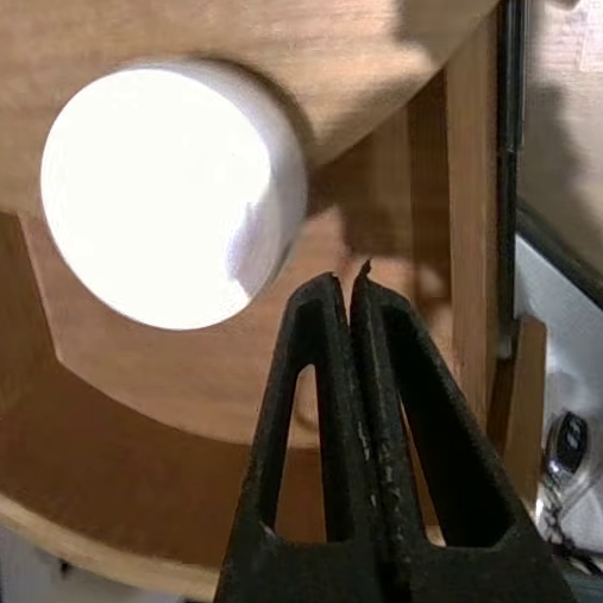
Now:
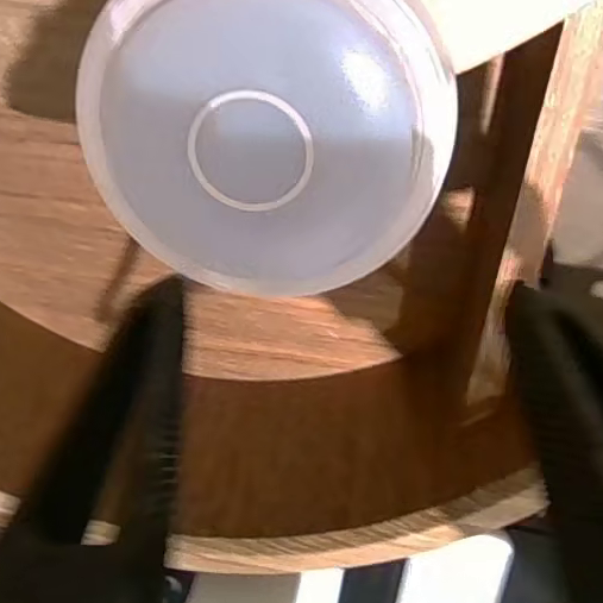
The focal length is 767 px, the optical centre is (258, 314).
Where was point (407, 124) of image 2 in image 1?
[239, 187]
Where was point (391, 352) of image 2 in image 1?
hidden
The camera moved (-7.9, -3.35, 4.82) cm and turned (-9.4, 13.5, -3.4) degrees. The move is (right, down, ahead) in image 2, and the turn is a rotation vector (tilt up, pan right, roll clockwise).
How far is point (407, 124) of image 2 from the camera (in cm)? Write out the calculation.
In image 1: (239, 187)
Lens distortion: small
With the camera's turn undone = (239, 187) rotated by (9.4, -13.5, 3.4) degrees = (61, 39)
Shift in x = 61 − 407 = -346 px
Pixels from centre = 61 − 258 = -197 px
Depth = (focal length × move right − pixels from centre × move ahead) ÷ shift = (767 × (-7.9) − (-197) × 4.82) ÷ (-346) = (-6059.3 − (-949.54)) ÷ (-346) = -5109.76 ÷ (-346) = 14.8 cm
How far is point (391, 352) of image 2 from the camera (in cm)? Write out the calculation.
In image 1: hidden, so can't triangulate
Depth ≈ 36.9 cm
